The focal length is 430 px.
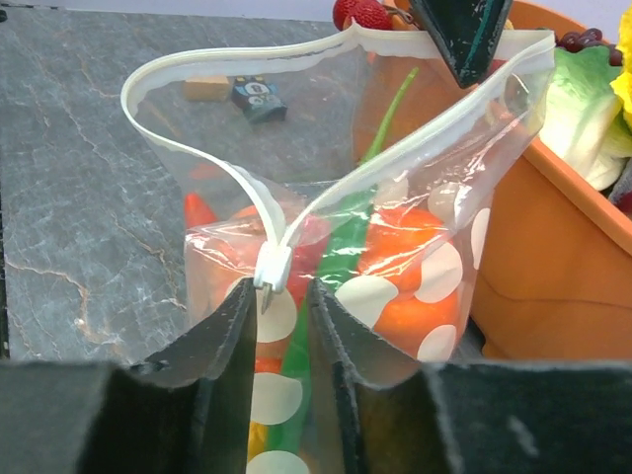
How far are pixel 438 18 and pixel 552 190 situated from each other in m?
0.139

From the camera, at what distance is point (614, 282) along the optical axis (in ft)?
0.841

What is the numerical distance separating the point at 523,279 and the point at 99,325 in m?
0.300

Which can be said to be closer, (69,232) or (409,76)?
(409,76)

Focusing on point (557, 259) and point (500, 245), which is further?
point (500, 245)

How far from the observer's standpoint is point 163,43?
557 mm

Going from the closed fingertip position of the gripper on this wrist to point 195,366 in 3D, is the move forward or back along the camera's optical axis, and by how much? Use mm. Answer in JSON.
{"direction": "back", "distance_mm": 72}

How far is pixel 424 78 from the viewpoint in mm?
222

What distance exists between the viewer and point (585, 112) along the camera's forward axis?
1.103ft

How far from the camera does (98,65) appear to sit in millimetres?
487

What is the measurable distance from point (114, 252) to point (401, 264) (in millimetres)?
255

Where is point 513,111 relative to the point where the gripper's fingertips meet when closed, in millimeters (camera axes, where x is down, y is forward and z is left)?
(-66, 23, -89)

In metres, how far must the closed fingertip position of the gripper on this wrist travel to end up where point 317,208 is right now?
0.030

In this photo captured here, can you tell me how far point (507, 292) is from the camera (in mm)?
324

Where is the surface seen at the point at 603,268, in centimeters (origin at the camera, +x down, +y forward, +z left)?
(1.8, 25.8, -16.6)

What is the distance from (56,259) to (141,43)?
0.358 m

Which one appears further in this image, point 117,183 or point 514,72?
point 117,183

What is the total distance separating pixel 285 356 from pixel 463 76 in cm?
14.7

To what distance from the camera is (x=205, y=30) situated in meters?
0.615

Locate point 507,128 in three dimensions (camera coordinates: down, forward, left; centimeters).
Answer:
(-4.2, 17.2, -7.4)

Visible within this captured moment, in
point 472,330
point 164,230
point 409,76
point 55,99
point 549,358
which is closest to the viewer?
point 409,76

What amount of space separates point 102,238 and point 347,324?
0.292 m

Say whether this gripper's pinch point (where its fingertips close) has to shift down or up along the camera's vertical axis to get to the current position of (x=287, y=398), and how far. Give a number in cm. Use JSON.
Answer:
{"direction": "down", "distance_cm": 4.1}

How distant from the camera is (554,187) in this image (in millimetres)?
269

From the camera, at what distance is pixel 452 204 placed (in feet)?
0.556

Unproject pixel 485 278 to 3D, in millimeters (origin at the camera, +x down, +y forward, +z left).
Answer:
(33, 340, -130)

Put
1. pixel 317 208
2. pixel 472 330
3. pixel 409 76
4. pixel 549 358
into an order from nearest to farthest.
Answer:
pixel 317 208, pixel 409 76, pixel 549 358, pixel 472 330
